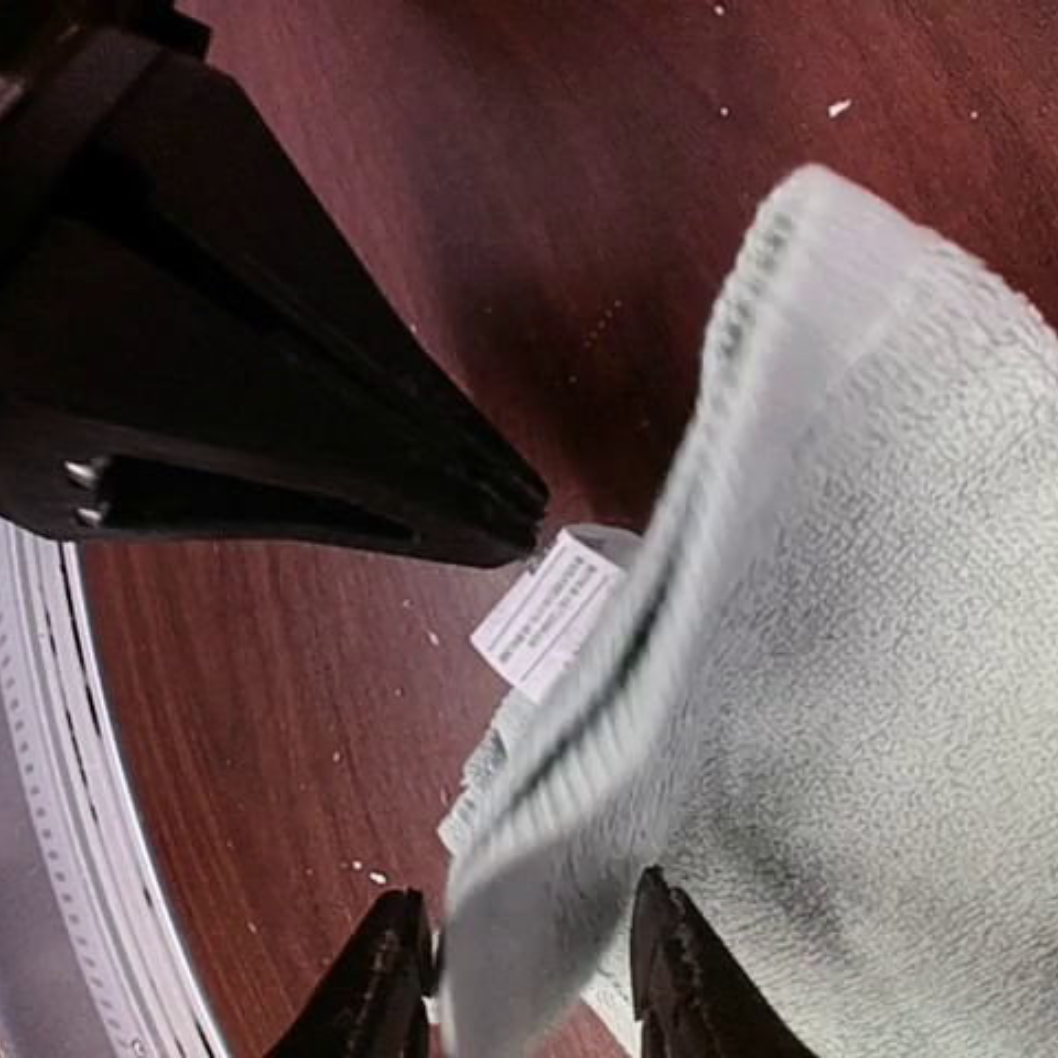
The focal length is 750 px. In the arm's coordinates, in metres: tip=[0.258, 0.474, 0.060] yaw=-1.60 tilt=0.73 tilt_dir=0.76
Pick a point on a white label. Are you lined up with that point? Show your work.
White label: pixel (532, 638)
Spot straight below the gripper: (588, 886)
Offset right in the picture ≈ -0.011 m
Offset up in the picture ≈ 0.039 m
Picture right, in the arm's axes = (cos(yaw), sin(yaw)) = (cos(-1.60), sin(-1.60)) = (-0.029, -1.000)
Picture up, in the arm's axes = (-sin(yaw), cos(yaw)) = (1.000, -0.029)
Move = offset right × picture right + offset up × picture up = -0.011 × (-0.029, -1.000) + 0.039 × (1.000, -0.029) = (0.039, 0.010) m
New position = tip + move = (0.258, 0.474) + (0.039, 0.010) = (0.297, 0.484) m
Length of the move = √(0.039² + 0.010²) = 0.040 m
Lined up (within 0.02 m)? 0.040 ≥ 0.02, so no
